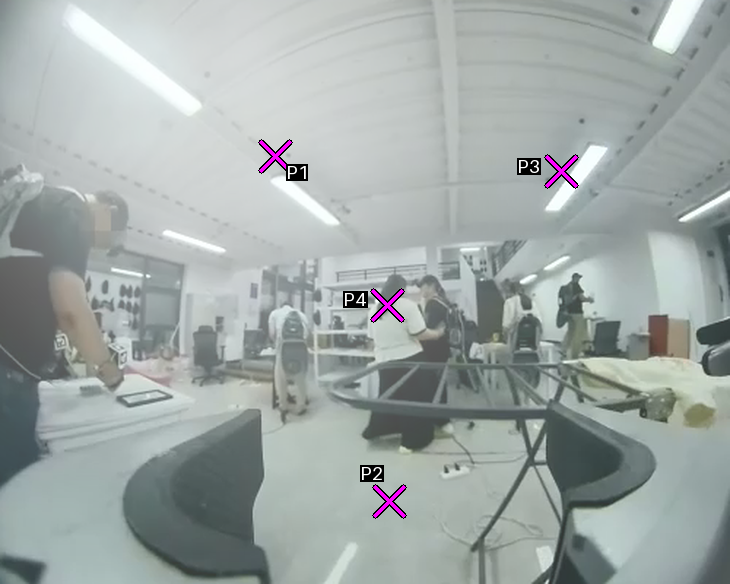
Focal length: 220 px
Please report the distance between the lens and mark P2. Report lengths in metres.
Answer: Roughly 1.01 m
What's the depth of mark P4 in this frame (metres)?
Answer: Roughly 1.82 m
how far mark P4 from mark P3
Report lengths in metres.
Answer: Roughly 2.79 m
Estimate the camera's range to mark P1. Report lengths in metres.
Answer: Roughly 2.35 m
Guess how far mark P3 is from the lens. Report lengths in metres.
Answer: Roughly 1.93 m
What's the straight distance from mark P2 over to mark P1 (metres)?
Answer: Roughly 3.30 m
